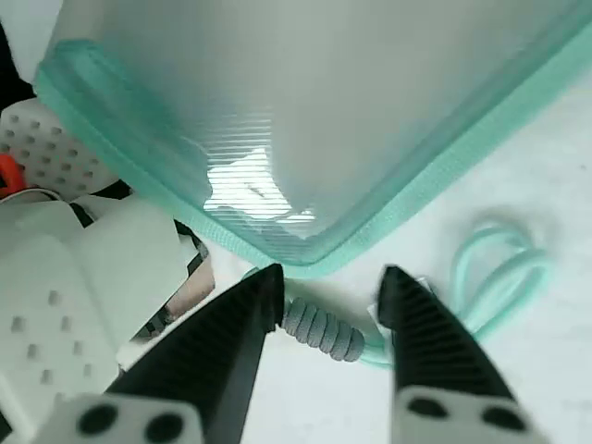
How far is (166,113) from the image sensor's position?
0.576 feet

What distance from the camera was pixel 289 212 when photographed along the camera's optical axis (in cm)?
18.0

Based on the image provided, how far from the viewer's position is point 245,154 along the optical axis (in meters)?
0.174

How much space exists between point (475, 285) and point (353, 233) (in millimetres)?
54

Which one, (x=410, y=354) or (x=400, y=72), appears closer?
(x=410, y=354)

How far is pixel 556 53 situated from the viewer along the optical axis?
123 millimetres

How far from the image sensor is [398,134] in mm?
148

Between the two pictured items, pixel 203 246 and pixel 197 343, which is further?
pixel 203 246

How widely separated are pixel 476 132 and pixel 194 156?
0.371ft

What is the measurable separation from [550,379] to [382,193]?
11.4 cm

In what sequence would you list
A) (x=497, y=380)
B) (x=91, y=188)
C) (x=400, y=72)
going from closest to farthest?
(x=497, y=380), (x=400, y=72), (x=91, y=188)

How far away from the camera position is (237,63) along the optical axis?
0.157 meters

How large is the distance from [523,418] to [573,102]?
100 millimetres

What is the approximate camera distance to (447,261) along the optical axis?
0.547 ft

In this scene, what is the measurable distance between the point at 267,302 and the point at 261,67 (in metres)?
0.087

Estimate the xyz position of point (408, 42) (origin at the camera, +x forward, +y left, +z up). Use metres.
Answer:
(0.134, -0.033, 0.058)

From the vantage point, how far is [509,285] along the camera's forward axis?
16.3cm

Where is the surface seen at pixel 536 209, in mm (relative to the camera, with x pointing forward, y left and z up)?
(146, -81, 4)

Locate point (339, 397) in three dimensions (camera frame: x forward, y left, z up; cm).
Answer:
(23.5, -1.9, -9.8)

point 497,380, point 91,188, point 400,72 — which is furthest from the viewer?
point 91,188

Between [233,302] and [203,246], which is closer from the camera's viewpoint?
[233,302]

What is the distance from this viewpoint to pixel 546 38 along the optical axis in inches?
4.88

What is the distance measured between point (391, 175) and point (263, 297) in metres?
0.070
